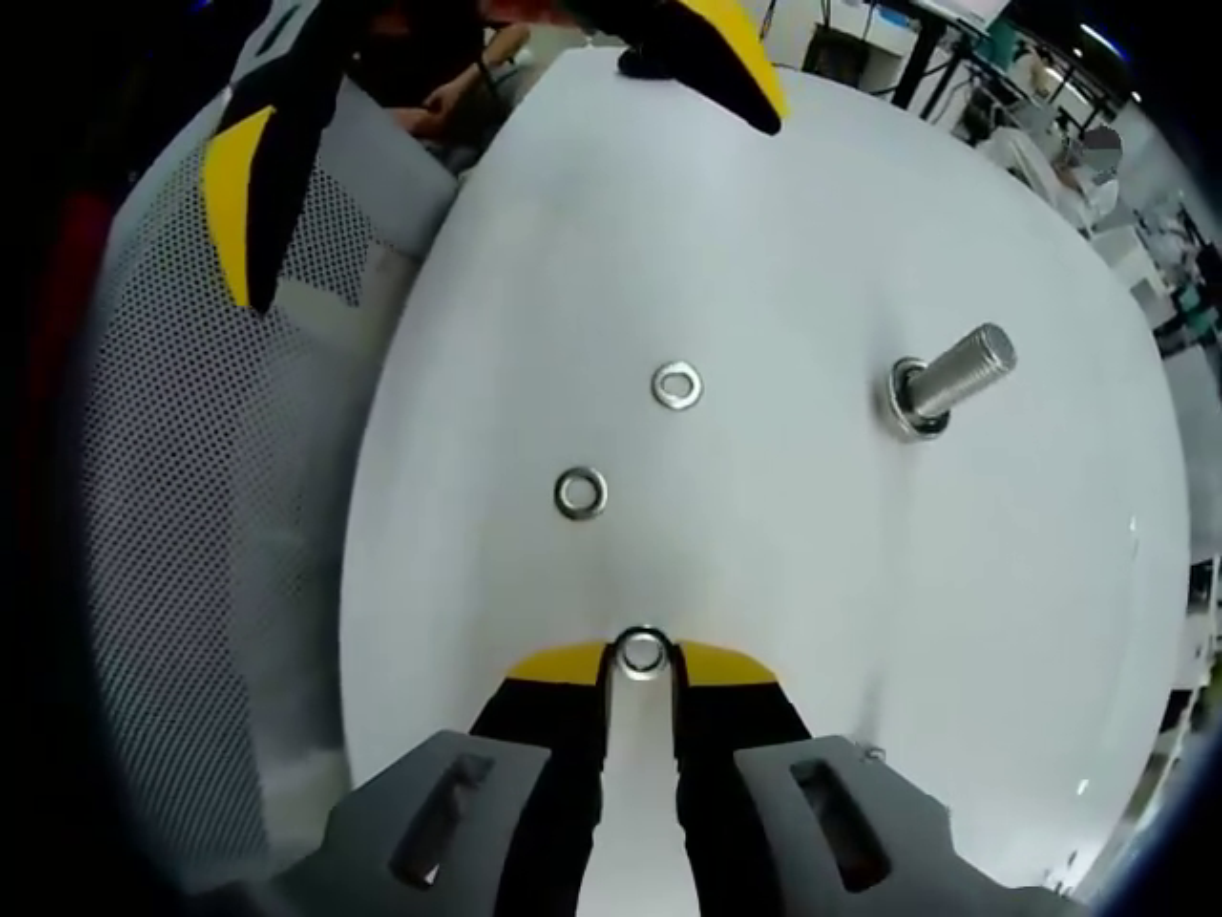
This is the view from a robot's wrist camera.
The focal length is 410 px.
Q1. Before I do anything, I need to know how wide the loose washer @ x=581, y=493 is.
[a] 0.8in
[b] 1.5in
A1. a

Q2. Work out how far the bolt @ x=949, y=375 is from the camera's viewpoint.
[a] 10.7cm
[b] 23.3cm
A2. a

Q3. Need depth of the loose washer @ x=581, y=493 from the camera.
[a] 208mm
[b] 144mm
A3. b

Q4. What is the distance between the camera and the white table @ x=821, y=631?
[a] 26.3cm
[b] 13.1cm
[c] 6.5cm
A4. b

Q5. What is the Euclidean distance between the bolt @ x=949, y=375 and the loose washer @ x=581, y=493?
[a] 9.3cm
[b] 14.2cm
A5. b

